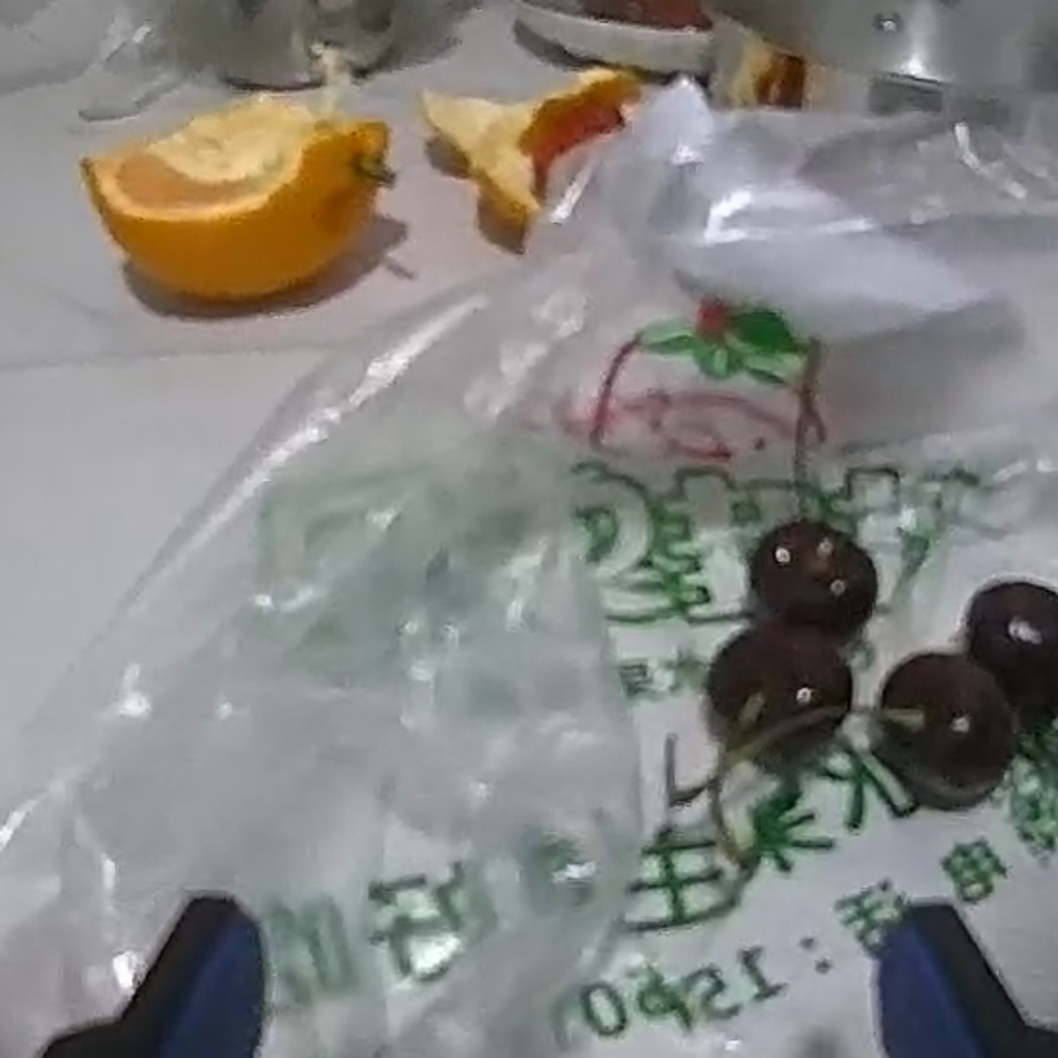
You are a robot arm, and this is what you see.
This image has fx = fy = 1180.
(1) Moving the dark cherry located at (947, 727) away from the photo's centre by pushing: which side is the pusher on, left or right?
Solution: Left
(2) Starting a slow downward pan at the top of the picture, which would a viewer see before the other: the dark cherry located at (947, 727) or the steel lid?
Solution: The steel lid
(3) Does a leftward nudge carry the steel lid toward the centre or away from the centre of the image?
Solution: Toward the centre
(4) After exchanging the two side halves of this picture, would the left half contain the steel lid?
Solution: Yes
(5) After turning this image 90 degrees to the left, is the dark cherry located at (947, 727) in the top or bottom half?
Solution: Top
